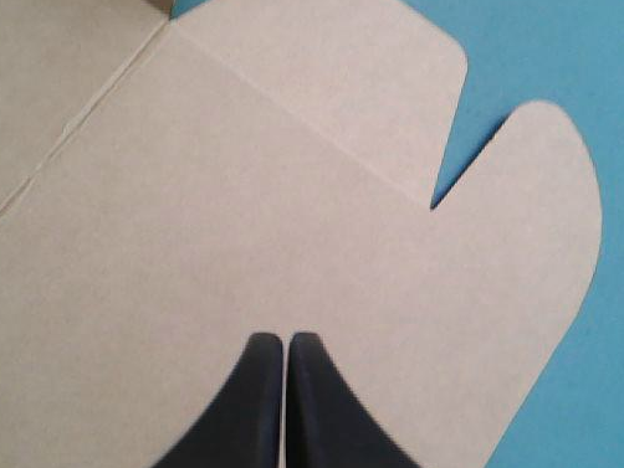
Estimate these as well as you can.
Q: What is the distance between the camera and point x=122, y=164? [centimetres] Number only.
A: 32.6
Q: Looking at this photo, what's the depth of point x=535, y=272? [centimetres] Number only.
A: 36.2
Q: What is the depth value of point x=363, y=176? [centimetres] Number only.
A: 35.1
Q: Tell me how far it is between point x=535, y=272 and point x=599, y=431. [centimetres] Number only.
A: 9.3
Q: What's the z-distance of point x=82, y=323 from the camera? [centimetres] Number only.
A: 31.1
Q: What depth does the camera see point x=456, y=317 at? [centimetres] Number only.
A: 35.0
